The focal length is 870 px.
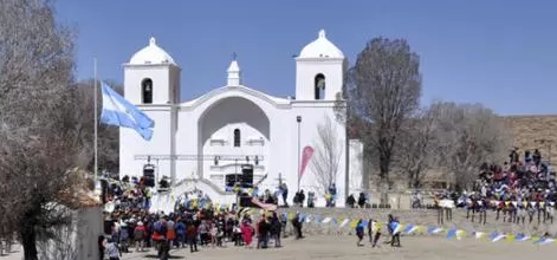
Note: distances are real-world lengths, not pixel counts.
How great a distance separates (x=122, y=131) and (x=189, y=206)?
16.3 meters

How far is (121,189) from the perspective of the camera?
44.0 metres

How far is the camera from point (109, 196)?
41.2 m

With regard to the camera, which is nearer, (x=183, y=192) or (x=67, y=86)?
(x=67, y=86)

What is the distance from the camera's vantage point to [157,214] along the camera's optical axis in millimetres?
33809

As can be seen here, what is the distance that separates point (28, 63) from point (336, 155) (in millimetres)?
39131

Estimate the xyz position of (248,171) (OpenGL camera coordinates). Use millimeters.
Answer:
(-1909, -2708, -56067)

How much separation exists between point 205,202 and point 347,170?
49.2 ft

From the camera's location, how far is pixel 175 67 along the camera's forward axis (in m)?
58.5

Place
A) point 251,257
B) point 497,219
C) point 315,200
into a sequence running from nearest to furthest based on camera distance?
point 251,257 < point 497,219 < point 315,200

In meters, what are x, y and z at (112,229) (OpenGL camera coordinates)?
(-5.31, -3.21, -27.73)

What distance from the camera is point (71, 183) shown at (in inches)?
824

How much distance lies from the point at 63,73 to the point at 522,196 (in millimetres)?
33087

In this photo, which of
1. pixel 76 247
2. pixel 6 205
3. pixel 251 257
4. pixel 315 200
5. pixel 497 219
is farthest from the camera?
pixel 315 200

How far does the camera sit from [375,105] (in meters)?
62.1

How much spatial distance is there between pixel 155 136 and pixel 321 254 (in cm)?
2728

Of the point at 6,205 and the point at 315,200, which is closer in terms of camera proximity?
the point at 6,205

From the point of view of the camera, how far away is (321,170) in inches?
2131

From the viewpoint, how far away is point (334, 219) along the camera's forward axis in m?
40.2

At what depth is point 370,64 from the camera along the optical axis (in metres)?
61.8

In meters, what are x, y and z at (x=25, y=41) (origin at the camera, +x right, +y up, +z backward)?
(-4.75, 1.65, -16.19)

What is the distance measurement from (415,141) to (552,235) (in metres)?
30.0

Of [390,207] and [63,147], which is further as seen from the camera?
[390,207]
